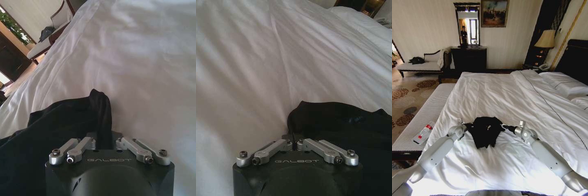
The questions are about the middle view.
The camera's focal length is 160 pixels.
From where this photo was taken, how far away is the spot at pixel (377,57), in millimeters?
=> 631 millimeters.
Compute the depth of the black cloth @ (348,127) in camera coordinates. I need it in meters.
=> 0.263 meters.
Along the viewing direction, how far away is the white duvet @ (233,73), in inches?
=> 9.7 inches.
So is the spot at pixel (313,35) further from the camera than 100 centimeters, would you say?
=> No.
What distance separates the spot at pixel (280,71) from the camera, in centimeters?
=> 30.2 centimeters.
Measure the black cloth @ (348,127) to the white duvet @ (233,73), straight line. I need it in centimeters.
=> 20.1 centimeters.
